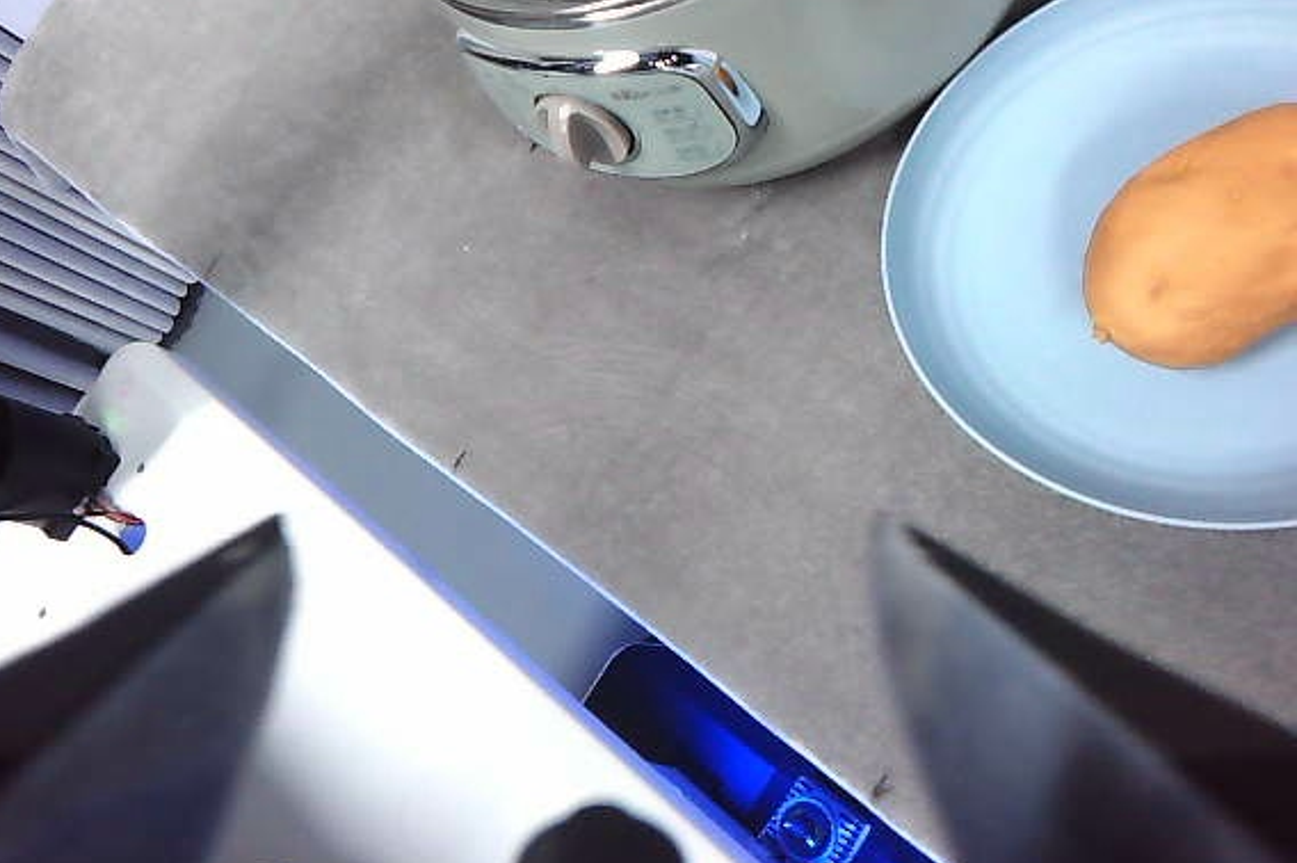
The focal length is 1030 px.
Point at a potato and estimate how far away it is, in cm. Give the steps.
Location: (1199, 243)
Edges: (1190, 140), (1190, 366)
Size in the image = 366 − 140 = 226 px
Actual size ≈ 6.8 cm
Distance = focal length × actual size ÷ size in the image = 1030 × 6.8 ÷ 226 = 31.0 cm
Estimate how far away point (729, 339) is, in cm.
42.2
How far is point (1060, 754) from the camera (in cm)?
9.1
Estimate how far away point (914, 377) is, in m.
0.38
